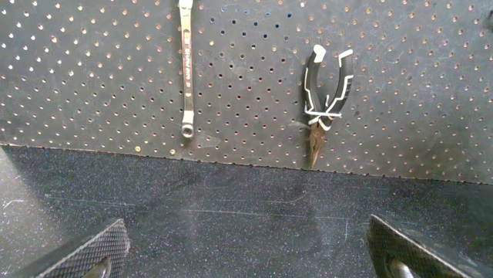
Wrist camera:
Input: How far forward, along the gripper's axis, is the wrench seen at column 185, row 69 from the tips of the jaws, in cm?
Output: Looks like 24.2 centimeters.
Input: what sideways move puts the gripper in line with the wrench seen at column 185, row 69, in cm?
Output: It comes to 8.6 centimeters to the left.
